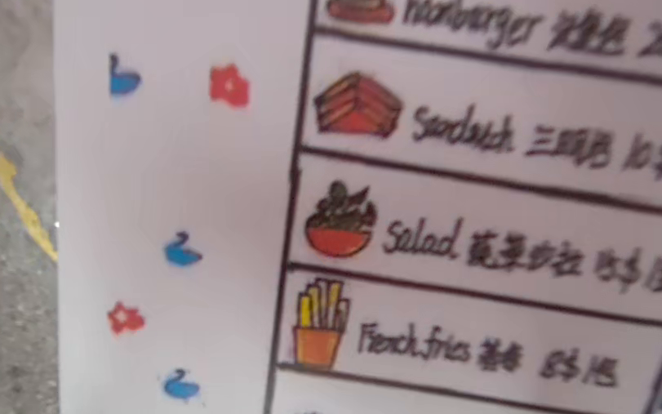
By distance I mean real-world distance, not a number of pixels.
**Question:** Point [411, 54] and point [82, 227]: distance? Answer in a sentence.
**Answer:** The 3D distance between point [411, 54] and point [82, 227] comes to 61 mm.

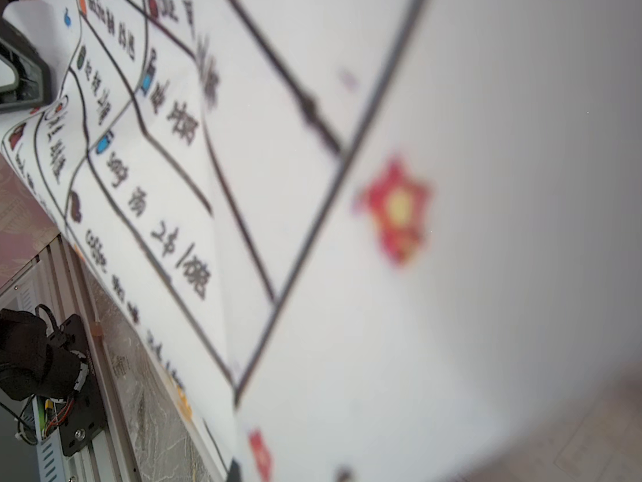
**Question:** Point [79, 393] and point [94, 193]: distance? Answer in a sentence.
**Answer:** The 3D distance between point [79, 393] and point [94, 193] comes to 515 mm.

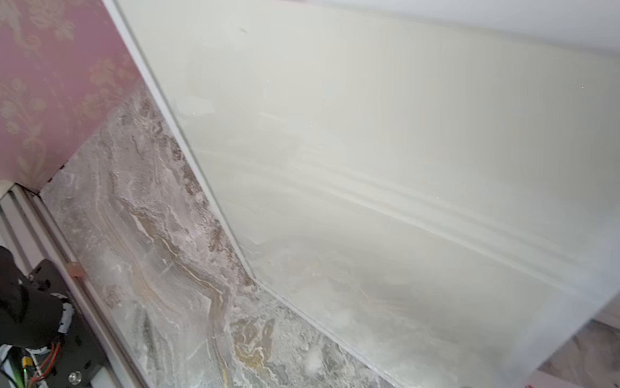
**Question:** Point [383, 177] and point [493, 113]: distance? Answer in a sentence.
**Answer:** The 3D distance between point [383, 177] and point [493, 113] comes to 49 mm.

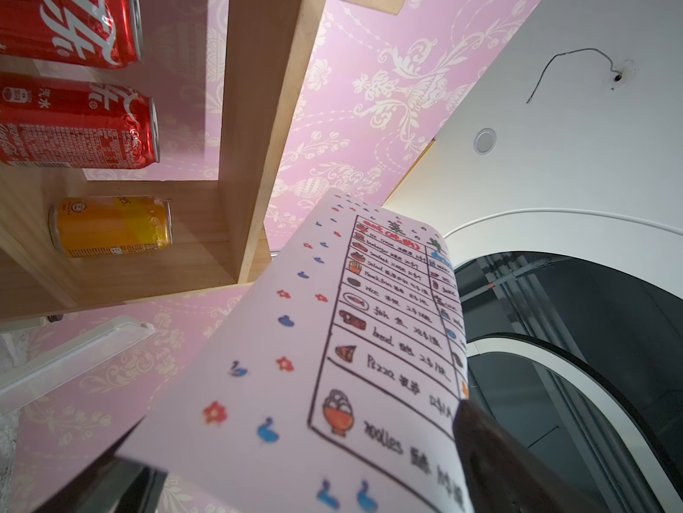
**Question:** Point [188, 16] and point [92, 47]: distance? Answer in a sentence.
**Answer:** The 3D distance between point [188, 16] and point [92, 47] comes to 261 mm.

